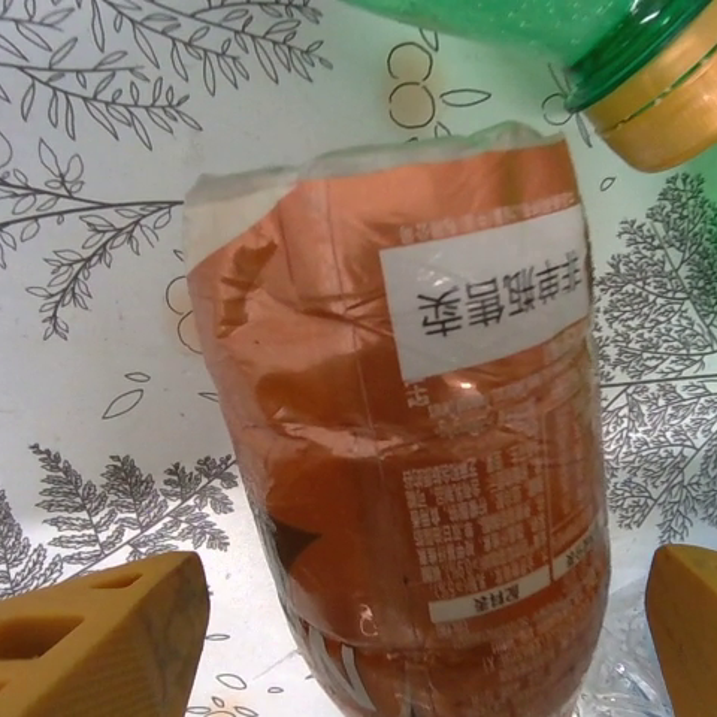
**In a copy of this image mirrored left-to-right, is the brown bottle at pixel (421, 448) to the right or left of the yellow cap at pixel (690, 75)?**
Right.

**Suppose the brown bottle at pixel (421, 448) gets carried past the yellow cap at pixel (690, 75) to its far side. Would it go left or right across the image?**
Right.

